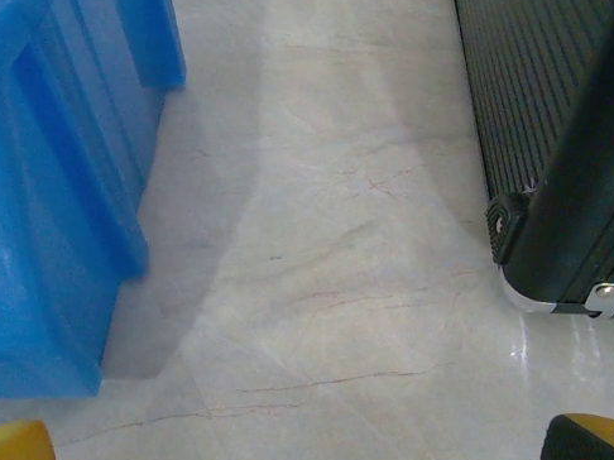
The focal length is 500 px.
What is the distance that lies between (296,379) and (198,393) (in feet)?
0.110

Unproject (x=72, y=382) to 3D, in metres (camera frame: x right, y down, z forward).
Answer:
(-0.067, 0.043, 0.136)

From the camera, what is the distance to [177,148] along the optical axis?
0.254 meters

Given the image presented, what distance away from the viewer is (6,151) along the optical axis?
108mm

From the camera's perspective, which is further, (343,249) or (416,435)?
(343,249)

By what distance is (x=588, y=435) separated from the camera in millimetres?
80

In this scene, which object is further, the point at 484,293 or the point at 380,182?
the point at 380,182

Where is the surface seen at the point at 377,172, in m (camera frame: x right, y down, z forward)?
(0.033, -0.027, 0.234)

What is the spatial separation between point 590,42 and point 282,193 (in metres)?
0.138

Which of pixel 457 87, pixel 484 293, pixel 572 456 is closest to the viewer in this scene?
pixel 572 456

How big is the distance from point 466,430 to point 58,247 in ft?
0.444

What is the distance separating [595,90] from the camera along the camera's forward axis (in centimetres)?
11.2

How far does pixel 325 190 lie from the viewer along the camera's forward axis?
228 millimetres

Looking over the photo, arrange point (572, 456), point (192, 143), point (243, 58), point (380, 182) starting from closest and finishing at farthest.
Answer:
1. point (572, 456)
2. point (380, 182)
3. point (192, 143)
4. point (243, 58)

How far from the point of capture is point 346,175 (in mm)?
235

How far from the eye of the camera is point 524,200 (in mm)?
152

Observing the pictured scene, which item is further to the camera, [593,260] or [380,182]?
[380,182]

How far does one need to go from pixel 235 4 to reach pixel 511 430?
0.324 meters

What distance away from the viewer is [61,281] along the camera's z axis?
0.459 feet

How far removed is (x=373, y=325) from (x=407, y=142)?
10.6 centimetres

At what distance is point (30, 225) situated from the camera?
0.382ft

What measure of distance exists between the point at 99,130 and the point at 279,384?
0.342ft

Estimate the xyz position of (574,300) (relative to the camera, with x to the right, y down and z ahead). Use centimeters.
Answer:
(8.4, 2.2, 15.8)
